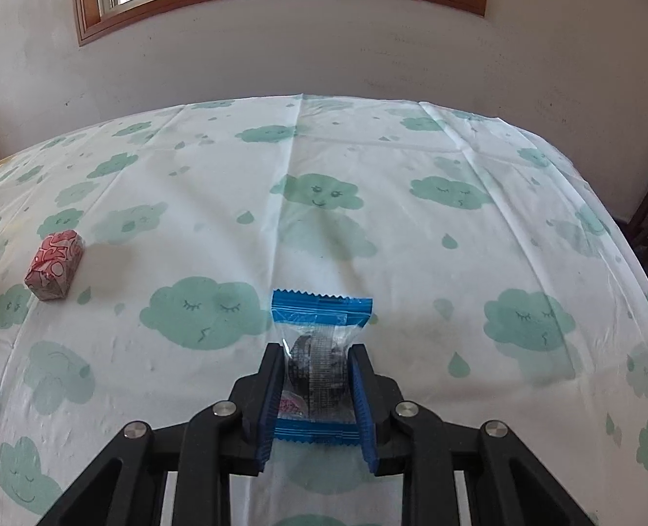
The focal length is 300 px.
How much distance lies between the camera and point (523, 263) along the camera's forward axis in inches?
6.82

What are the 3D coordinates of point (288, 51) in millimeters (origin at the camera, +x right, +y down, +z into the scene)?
(-112, -712, 820)

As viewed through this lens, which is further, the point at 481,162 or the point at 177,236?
the point at 481,162

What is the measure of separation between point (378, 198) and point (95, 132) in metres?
0.47

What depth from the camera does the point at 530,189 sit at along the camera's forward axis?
24.2 centimetres

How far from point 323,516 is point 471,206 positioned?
0.22m

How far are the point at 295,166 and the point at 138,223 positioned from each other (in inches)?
5.27

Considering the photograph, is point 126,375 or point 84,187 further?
point 84,187

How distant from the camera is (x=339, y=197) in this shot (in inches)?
8.29

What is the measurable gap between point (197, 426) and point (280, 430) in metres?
0.05

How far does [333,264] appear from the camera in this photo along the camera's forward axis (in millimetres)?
167

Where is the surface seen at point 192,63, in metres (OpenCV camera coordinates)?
(-0.465, -0.727, 0.828)

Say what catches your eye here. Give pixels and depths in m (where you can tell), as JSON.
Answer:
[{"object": "cloud-print tablecloth", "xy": [368, 238], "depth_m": 0.183}, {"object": "blue-edged clear snack packet", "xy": [320, 320]}]

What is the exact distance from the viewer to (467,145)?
0.29 m

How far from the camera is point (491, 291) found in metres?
0.16

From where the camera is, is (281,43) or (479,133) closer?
(479,133)

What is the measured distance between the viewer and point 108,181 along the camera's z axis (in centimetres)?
23.7

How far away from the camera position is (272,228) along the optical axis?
187mm
